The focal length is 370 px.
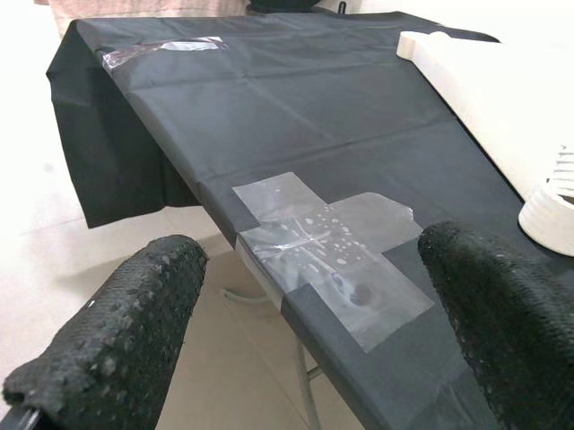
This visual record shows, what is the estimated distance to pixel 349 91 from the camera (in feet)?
1.561

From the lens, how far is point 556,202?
0.804ft

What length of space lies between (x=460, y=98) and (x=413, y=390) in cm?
39.7

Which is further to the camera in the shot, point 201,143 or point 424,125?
point 424,125

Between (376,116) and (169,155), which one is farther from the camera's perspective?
(376,116)

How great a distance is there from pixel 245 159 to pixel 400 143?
164 mm

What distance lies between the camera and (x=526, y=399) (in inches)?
2.49

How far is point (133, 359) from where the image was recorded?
0.062 metres

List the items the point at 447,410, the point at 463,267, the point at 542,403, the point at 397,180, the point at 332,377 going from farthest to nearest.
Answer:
1. the point at 397,180
2. the point at 332,377
3. the point at 447,410
4. the point at 463,267
5. the point at 542,403

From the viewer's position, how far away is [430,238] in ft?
0.314

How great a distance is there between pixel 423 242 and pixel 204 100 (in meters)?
0.364

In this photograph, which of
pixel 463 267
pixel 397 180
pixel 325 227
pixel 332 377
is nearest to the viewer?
pixel 463 267

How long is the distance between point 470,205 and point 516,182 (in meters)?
0.063

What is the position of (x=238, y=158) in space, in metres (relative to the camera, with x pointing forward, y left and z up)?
(0.320, 0.044, 0.051)

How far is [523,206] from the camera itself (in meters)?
0.302

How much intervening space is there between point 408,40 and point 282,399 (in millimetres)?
781

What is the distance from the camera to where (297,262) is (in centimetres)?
22.6

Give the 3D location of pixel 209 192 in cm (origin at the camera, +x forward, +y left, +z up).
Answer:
(28.3, 6.1, 1.8)

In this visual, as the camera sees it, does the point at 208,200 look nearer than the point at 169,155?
Yes

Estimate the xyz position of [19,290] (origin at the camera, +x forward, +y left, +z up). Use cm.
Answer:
(95.9, 71.2, -19.9)

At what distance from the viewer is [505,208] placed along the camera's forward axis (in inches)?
11.66

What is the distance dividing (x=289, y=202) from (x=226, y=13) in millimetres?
1132

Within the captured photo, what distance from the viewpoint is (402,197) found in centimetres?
29.4
